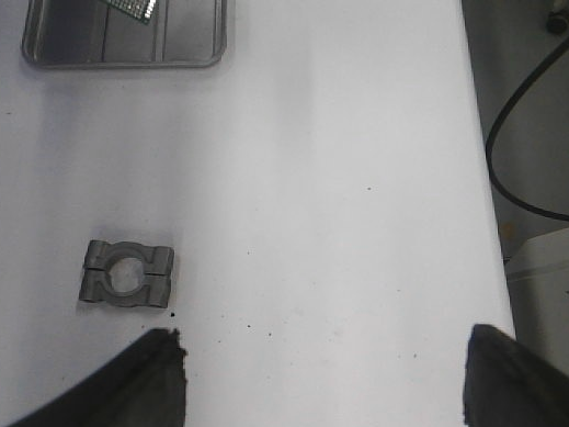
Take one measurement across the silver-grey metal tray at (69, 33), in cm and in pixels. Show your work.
Actual size ≈ 14.6 cm
Opposite edges: (24, 34), (225, 34)
Size in pixels = 225 - 24 = 201 px
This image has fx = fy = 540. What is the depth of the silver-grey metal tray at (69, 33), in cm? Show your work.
Distance = focal length × actual size / size in pixels = 540 × 14.6 / 201 = 39.2 cm
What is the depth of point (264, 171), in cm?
37.1
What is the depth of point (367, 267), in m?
0.35
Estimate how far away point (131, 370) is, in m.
0.09
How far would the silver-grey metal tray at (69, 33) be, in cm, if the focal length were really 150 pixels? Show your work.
Distance = focal length × actual size / size in pixels = 150 × 14.6 / 201 = 10.9 cm
